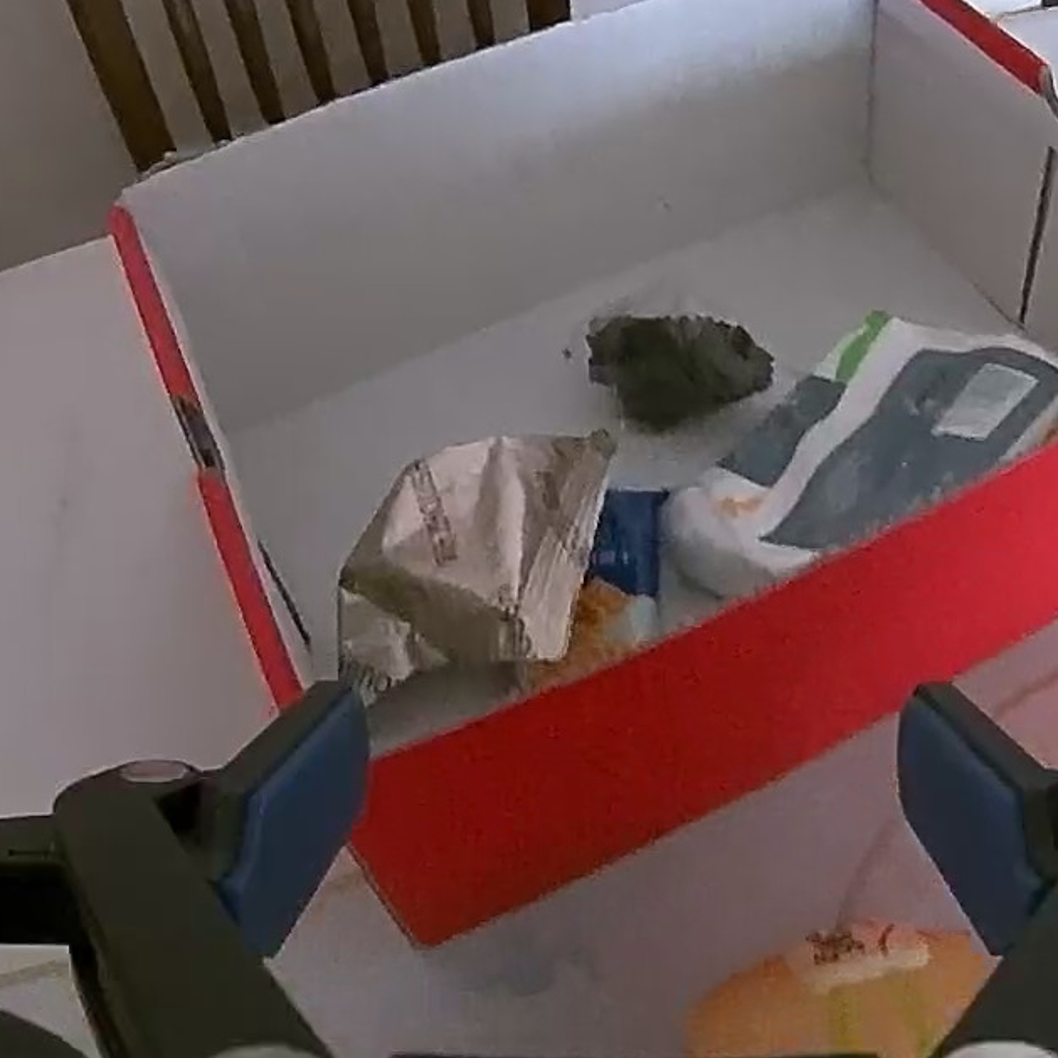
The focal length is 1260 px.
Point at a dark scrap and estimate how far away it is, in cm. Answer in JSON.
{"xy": [678, 364], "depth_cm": 39.8}
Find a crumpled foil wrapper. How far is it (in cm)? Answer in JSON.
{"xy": [473, 557], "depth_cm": 32.3}
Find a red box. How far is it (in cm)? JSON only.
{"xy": [818, 683], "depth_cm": 29.9}
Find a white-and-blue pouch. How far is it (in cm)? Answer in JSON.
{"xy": [885, 448], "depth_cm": 36.5}
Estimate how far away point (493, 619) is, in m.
0.31
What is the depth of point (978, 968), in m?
0.26
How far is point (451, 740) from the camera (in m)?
0.23
